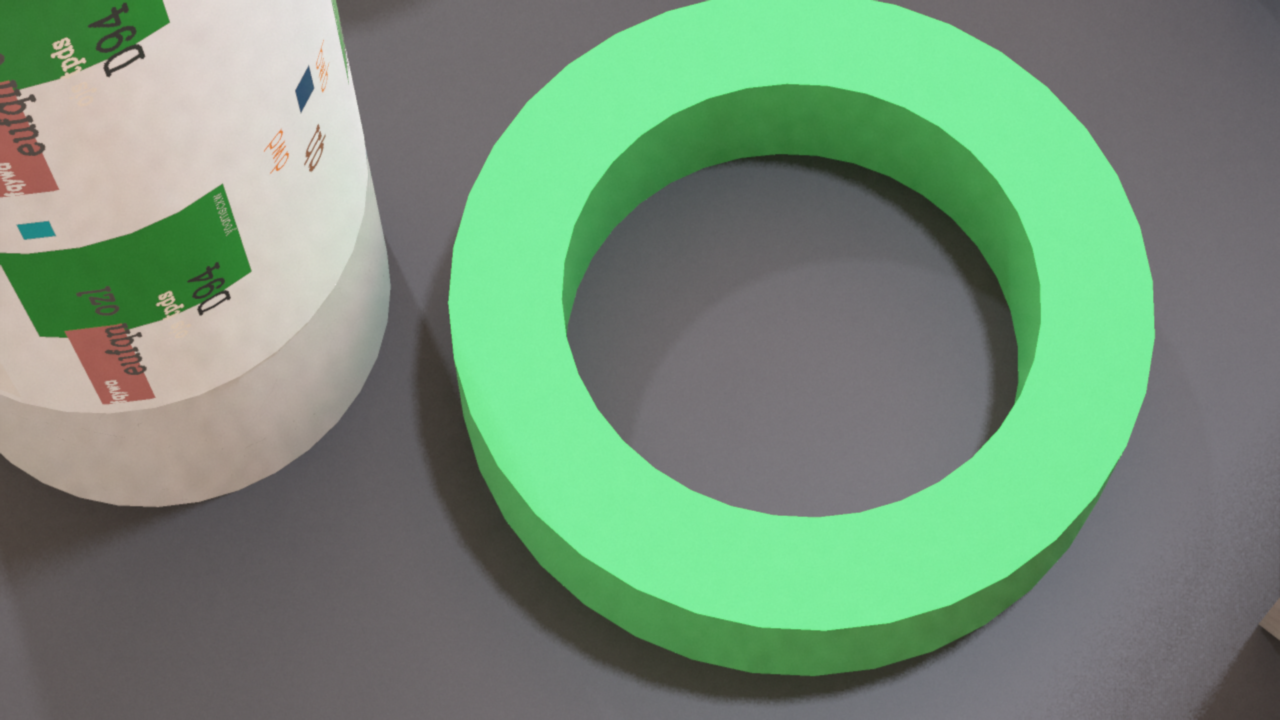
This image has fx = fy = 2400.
<question>Camera-to-spot at (972, 151) range?
A: 62.5 centimetres
B: 39.1 centimetres
C: 24.4 centimetres
D: 15.3 centimetres</question>
<answer>B</answer>
<question>Which one is deeper in the image, the spot at (5, 18) or the spot at (502, 284)?
A: the spot at (502, 284)
B: the spot at (5, 18)</question>
<answer>A</answer>
<question>Please compute the straight-line distance between the spot at (169, 102) and the spot at (502, 284).
A: 5.7 centimetres
B: 10.2 centimetres
C: 18.2 centimetres
D: 3.2 centimetres</question>
<answer>B</answer>
<question>What's the z-distance of the spot at (300, 190) from the camera?
A: 33.1 centimetres
B: 18.5 centimetres</question>
<answer>A</answer>
<question>Tell me the distance between the camera and the spot at (169, 102).
A: 115.7 centimetres
B: 28.7 centimetres
C: 57.6 centimetres
D: 232.5 centimetres</question>
<answer>B</answer>
<question>Where along the depth axis is the spot at (623, 134), counting from the camera?
A: 22.0 centimetres
B: 39.2 centimetres</question>
<answer>B</answer>
<question>From where this photo was taken, how far away is the spot at (1045, 168)?
A: 85.1 centimetres
B: 39.0 centimetres</question>
<answer>B</answer>
